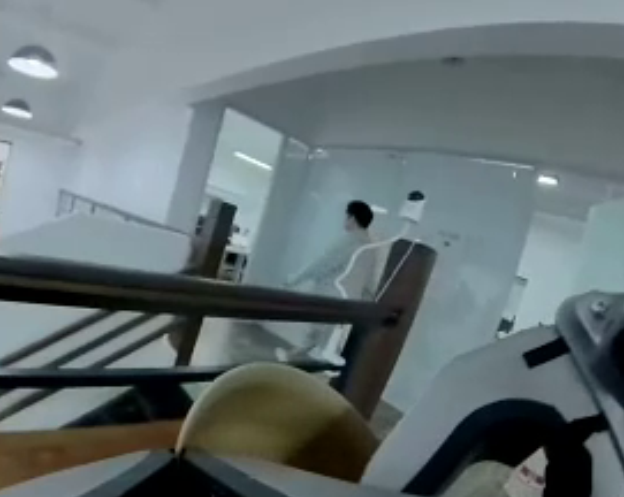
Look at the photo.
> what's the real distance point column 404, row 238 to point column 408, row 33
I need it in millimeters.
It comes to 921 millimeters.
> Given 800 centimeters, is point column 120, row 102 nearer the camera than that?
yes
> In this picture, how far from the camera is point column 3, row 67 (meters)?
The camera is 3.916 meters from point column 3, row 67.
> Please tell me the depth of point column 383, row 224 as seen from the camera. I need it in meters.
About 3.830 meters.
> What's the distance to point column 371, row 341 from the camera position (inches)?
Around 56.3 inches.
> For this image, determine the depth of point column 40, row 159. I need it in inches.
Depth: 196.2 inches.
